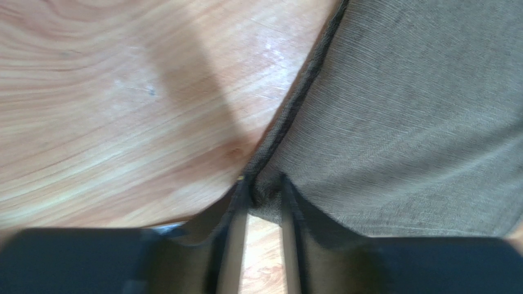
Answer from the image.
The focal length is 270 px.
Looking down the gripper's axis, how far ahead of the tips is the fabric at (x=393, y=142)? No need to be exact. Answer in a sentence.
It's 27 mm.
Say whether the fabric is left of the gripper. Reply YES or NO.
NO
